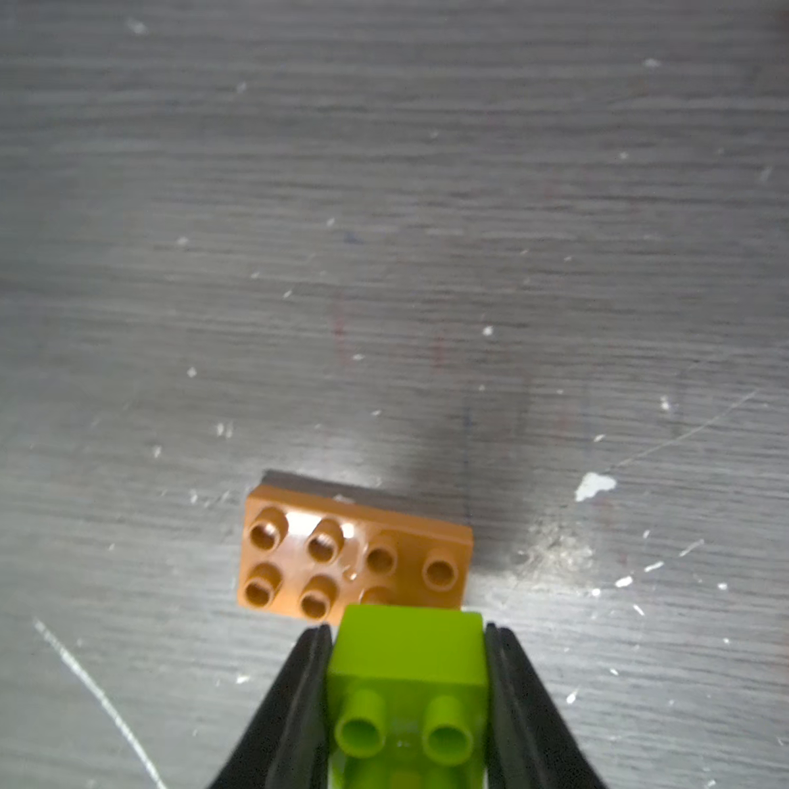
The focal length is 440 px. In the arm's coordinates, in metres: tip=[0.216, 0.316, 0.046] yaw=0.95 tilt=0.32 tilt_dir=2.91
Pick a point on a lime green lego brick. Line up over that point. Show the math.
Lime green lego brick: pixel (407, 645)
Going straight down, the gripper lands at: (425, 648)
Error right in the picture ≈ -0.002 m
Error up in the picture ≈ 0.008 m
Picture right, in the arm's axes = (cos(yaw), sin(yaw)) = (cos(0.95), sin(0.95)) = (0.582, 0.813)
Picture up, in the arm's axes = (-sin(yaw), cos(yaw)) = (-0.813, 0.582)
Move = error right × picture right + error up × picture up = -0.002 × (0.582, 0.813) + 0.008 × (-0.813, 0.582) = (-0.008, 0.003) m
Target = tip + move = (0.216, 0.316) + (-0.008, 0.003) = (0.208, 0.319) m
Length of the move = √((-0.008)² + 0.003²) = 0.009 m
Lined up to begin with (within 0.02 m)? 0.009 < 0.02, so yes
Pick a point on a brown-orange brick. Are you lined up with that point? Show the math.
Brown-orange brick: pixel (354, 553)
Going straight down, the gripper lands at: (425, 648)
Error right in the picture ≈ -0.021 m
Error up in the picture ≈ 0.008 m
Picture right, in the arm's axes = (cos(yaw), sin(yaw)) = (cos(0.95), sin(0.95)) = (0.582, 0.813)
Picture up, in the arm's axes = (-sin(yaw), cos(yaw)) = (-0.813, 0.582)
Move = error right × picture right + error up × picture up = -0.021 × (0.582, 0.813) + 0.008 × (-0.813, 0.582) = (-0.019, -0.012) m
Target = tip + move = (0.216, 0.316) + (-0.019, -0.012) = (0.197, 0.304) m
Length of the move = √((-0.019)² + (-0.012)²) = 0.022 m
Lined up (within 0.02 m)? 0.022 ≥ 0.02, so no
